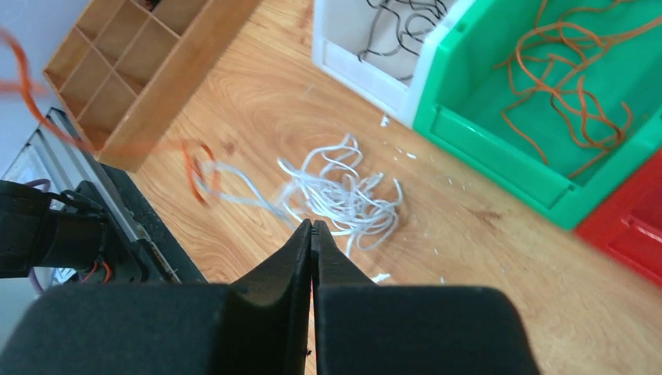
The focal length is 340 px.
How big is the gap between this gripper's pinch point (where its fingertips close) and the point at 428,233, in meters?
0.137

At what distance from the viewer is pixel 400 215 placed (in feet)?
0.885

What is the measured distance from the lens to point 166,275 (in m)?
0.369

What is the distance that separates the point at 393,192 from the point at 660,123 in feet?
0.533

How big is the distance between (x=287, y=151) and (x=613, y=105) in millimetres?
258

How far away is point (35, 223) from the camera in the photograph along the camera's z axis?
32.0 cm

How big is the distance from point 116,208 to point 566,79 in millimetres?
492

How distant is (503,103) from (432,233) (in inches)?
4.46

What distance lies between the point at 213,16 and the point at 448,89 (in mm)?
294

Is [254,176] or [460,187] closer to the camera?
[460,187]

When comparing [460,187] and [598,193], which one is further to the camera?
[460,187]

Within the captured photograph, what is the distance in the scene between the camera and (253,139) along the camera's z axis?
1.172 feet

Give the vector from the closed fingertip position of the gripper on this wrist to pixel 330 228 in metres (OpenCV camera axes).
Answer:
(0.008, 0.018, 0.143)

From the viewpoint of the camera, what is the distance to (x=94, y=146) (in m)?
0.402

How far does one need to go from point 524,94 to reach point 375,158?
123 millimetres

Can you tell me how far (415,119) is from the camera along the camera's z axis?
245 millimetres

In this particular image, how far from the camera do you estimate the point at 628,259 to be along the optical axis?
17.7cm

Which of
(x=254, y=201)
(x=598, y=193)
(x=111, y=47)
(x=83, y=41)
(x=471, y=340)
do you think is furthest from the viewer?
(x=83, y=41)

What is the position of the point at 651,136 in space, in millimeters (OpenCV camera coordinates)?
(147, -22, 151)

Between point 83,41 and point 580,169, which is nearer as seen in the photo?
point 580,169

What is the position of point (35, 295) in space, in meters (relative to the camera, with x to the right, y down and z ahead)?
(-0.385, 0.145, 0.438)

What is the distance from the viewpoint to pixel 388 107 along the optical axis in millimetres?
261

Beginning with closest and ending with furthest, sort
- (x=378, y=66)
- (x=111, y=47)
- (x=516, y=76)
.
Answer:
(x=516, y=76) < (x=378, y=66) < (x=111, y=47)

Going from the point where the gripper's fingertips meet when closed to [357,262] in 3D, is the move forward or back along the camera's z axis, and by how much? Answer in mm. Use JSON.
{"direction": "forward", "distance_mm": 125}

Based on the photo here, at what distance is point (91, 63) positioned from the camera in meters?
0.466

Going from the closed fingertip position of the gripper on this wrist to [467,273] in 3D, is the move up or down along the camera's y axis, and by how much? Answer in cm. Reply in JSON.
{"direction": "down", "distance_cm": 4.3}

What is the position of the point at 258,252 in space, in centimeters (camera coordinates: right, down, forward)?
(-6.6, 6.4, 31.8)
